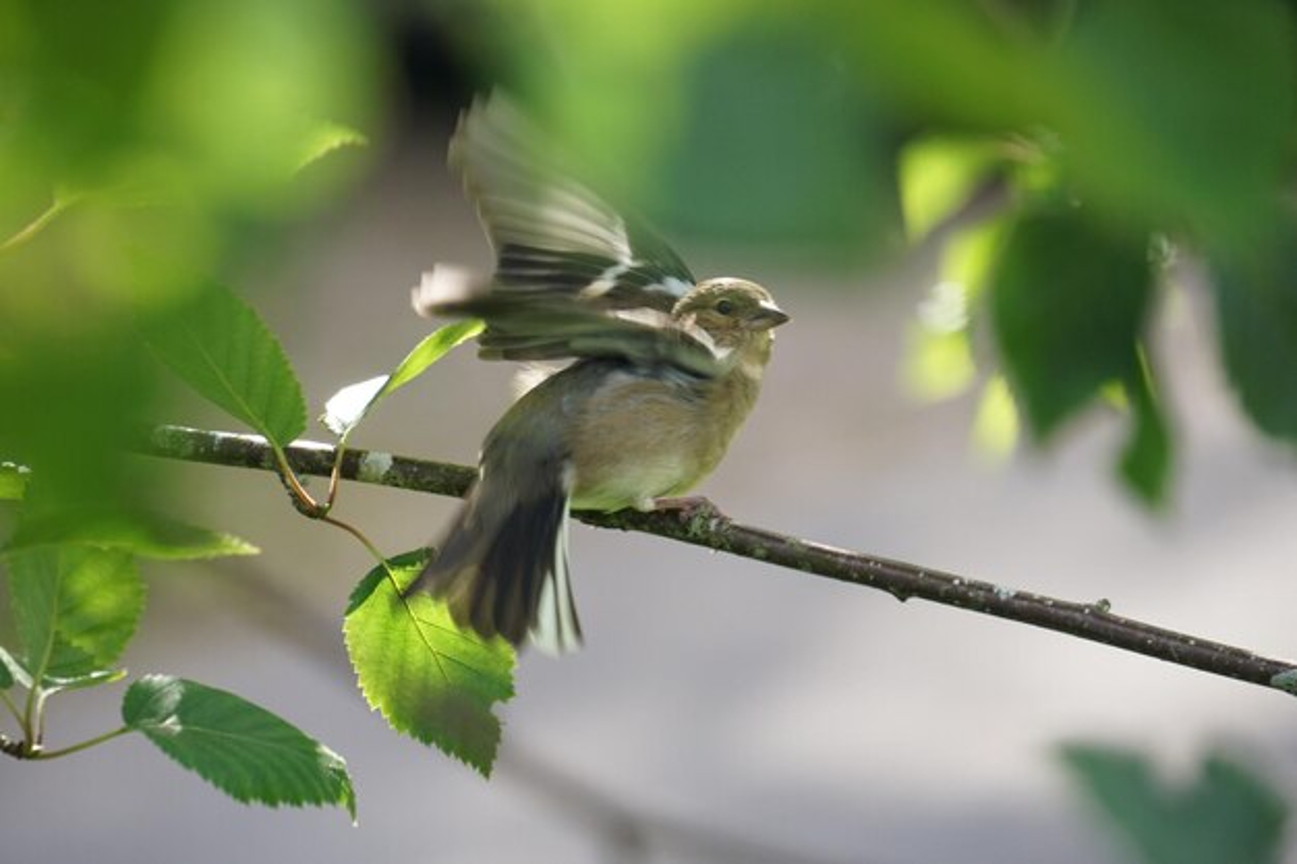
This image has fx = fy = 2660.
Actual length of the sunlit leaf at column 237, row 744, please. 7.1 cm
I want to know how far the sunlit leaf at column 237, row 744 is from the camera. 75.0 cm
